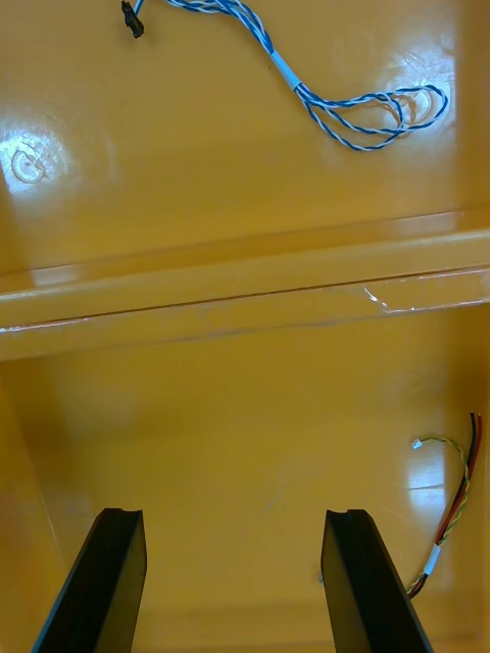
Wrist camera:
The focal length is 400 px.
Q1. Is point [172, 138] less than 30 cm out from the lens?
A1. yes

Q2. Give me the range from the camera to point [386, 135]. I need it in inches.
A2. 8.2 in

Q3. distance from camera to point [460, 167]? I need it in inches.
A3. 8.3 in

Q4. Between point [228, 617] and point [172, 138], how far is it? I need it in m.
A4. 0.335 m

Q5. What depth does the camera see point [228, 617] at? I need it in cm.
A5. 30.2 cm

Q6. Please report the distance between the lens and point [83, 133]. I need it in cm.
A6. 21.5 cm

